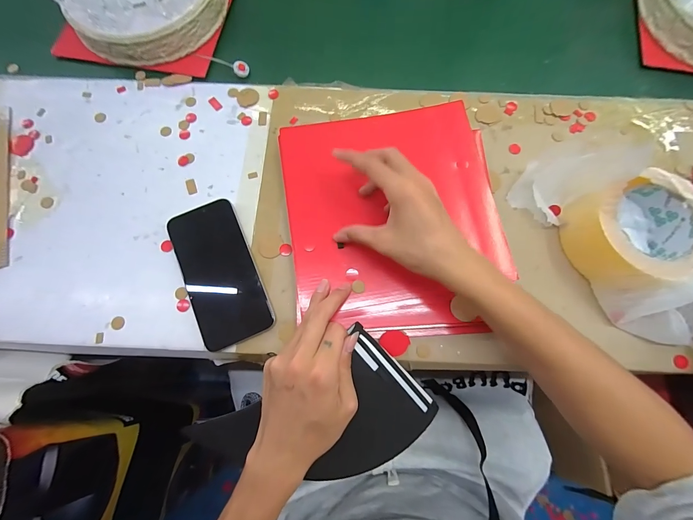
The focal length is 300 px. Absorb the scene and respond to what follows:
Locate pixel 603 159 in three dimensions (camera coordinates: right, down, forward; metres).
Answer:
(0.255, -0.100, 0.294)

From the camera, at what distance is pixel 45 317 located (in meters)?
0.32

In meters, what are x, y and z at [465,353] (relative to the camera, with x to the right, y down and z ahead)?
(0.122, 0.096, 0.305)

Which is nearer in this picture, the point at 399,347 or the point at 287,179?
the point at 399,347

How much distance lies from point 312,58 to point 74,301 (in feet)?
1.72

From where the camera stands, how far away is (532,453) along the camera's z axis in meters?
0.43

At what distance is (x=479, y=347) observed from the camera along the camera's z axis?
0.30 m

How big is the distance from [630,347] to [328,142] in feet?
1.28

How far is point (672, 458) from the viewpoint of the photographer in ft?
0.68

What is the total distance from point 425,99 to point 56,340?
1.684 ft

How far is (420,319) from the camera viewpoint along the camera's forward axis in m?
0.30

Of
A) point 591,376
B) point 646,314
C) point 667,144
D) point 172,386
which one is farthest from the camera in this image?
point 172,386

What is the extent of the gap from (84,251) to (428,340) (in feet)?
1.29

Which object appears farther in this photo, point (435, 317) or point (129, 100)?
point (129, 100)

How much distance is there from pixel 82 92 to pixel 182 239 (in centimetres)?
25.9

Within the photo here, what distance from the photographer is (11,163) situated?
36.2 centimetres

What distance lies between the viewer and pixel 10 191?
1.143 ft

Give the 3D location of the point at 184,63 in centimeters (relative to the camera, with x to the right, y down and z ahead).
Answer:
(-22.7, -27.5, 41.5)

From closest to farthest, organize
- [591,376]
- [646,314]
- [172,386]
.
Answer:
[591,376]
[646,314]
[172,386]

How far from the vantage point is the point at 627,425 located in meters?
0.22

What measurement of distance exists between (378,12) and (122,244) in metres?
0.58

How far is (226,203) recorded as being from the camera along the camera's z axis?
0.34 metres

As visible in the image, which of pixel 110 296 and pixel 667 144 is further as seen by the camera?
pixel 667 144
